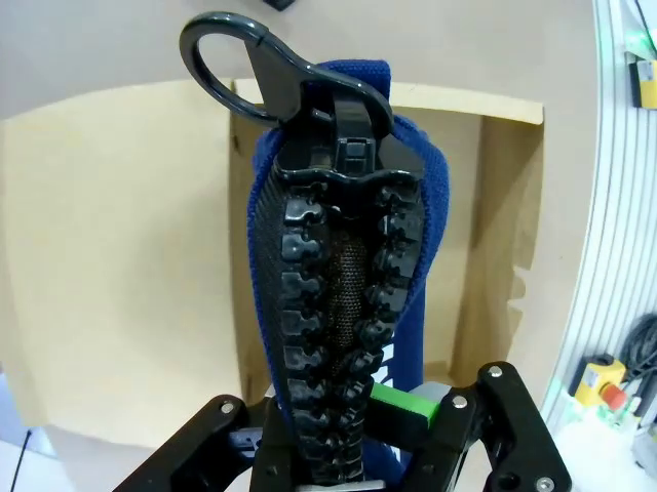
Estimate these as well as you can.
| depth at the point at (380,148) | 8.6 cm. |
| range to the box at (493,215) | 27.6 cm. |
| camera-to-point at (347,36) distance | 24.5 cm. |
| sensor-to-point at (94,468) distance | 33.7 cm. |
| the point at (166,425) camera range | 22.4 cm. |
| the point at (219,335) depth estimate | 21.1 cm. |
